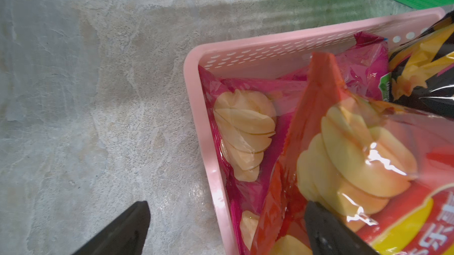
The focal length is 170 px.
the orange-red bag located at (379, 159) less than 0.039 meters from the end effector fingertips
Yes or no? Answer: no
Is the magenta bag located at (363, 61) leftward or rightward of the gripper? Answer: Right, judging by the image.
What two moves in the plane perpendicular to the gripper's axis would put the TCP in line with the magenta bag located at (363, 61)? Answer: You'd move 14.1 centimeters to the right and 5.1 centimeters up.
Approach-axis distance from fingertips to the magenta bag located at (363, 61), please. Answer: I'd say 11.7 centimeters.
